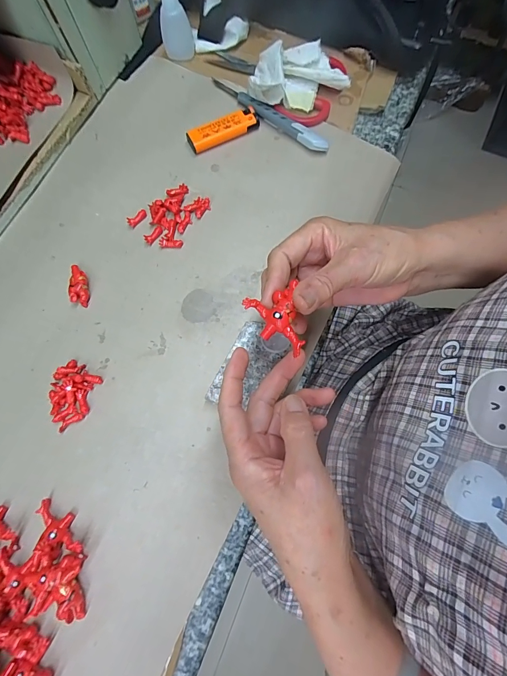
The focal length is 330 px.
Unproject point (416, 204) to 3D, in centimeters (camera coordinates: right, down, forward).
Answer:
(63.3, -51.8, 127.1)

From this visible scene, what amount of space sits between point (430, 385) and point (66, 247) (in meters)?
0.362

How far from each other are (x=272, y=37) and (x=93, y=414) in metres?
0.488

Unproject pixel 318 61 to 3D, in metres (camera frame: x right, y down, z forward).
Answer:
(0.072, -0.307, 0.364)

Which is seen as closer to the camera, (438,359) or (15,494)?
(438,359)

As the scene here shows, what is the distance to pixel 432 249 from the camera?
9.38 inches

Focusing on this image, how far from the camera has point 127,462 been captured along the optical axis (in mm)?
285

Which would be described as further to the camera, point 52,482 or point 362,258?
point 52,482

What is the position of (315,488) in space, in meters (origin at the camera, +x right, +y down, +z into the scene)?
(0.035, 0.086, 0.188)

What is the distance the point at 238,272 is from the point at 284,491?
0.703ft

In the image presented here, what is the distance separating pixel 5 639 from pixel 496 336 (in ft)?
1.338

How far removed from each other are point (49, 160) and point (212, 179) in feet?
0.599

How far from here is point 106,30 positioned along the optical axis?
1.186ft

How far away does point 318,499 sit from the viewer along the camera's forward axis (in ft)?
0.610

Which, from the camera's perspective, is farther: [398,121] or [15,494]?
[398,121]

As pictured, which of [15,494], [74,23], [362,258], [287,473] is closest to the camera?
[287,473]

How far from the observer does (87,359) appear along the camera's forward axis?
1.027ft

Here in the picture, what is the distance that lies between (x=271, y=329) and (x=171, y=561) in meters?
0.210

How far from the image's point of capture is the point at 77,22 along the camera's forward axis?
328 millimetres

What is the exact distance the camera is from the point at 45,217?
35.3 cm

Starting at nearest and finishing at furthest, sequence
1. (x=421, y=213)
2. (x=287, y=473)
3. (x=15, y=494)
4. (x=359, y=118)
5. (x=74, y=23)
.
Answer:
(x=287, y=473) < (x=15, y=494) < (x=74, y=23) < (x=359, y=118) < (x=421, y=213)

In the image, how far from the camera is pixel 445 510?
0.180m

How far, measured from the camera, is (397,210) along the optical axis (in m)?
1.290
